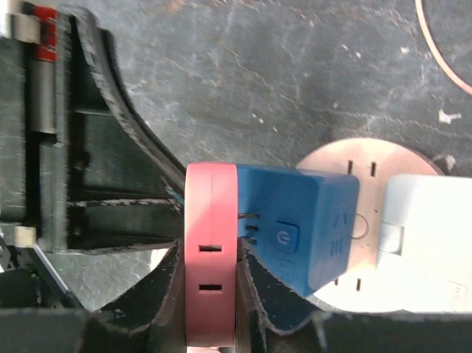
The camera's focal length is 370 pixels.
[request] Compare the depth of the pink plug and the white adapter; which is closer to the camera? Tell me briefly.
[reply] the pink plug
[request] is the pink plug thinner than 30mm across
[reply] Yep.
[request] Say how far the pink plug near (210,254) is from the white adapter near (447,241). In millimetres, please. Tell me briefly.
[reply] roughly 110mm
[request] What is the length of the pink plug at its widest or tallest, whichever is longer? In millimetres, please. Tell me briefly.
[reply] Somewhere around 60mm.
